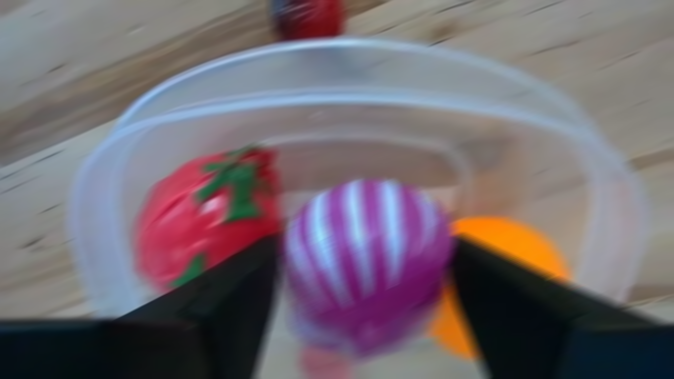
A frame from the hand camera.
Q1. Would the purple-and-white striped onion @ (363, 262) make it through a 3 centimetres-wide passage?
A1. no

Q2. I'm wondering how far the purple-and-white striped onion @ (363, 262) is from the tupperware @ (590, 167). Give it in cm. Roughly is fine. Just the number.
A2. 11

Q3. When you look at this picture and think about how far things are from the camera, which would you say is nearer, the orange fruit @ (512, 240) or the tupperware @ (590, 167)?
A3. orange fruit

